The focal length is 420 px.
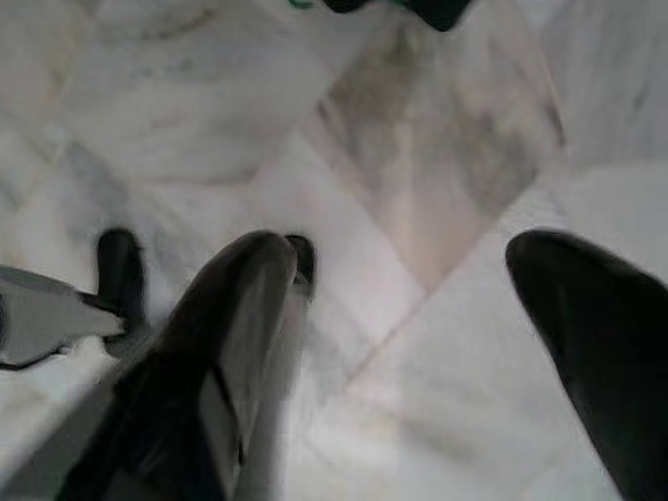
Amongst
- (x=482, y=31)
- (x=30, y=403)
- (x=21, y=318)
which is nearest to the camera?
(x=21, y=318)

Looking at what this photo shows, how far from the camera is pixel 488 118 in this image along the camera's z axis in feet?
1.97

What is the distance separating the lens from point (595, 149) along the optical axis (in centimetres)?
60.6

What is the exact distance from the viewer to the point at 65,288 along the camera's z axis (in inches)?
17.77

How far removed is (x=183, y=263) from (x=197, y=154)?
163mm

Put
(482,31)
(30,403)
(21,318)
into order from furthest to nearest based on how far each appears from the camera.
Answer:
(30,403), (482,31), (21,318)

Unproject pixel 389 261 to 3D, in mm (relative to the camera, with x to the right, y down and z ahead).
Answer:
(84, 21, 627)

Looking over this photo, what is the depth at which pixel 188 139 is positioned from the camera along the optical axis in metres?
0.61

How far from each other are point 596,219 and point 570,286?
64.1cm

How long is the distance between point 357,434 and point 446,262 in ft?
0.99

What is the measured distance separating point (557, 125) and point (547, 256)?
0.61 metres

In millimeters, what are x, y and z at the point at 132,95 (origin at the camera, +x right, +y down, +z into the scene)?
(-290, -219, 608)

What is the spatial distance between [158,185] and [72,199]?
0.13m

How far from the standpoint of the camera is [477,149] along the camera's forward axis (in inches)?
23.88

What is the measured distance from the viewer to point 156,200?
24.67 inches

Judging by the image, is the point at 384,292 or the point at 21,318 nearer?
the point at 21,318

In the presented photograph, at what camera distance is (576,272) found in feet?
0.26

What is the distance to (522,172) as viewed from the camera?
24.01 inches

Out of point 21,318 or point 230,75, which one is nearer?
point 21,318

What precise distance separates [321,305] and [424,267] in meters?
0.16

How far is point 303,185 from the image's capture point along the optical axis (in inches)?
24.26

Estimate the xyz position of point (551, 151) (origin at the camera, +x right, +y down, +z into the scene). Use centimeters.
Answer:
(31.5, -13.8, 60.6)

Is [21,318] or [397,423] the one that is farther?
[397,423]
